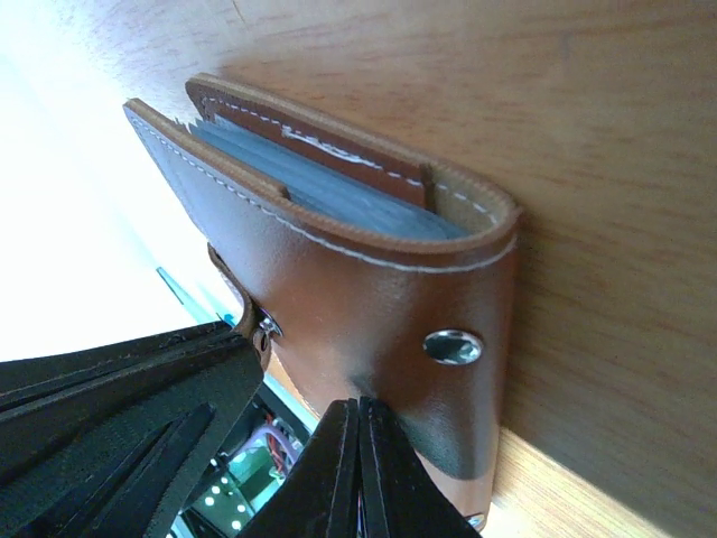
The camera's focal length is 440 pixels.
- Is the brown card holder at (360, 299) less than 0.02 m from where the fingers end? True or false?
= False
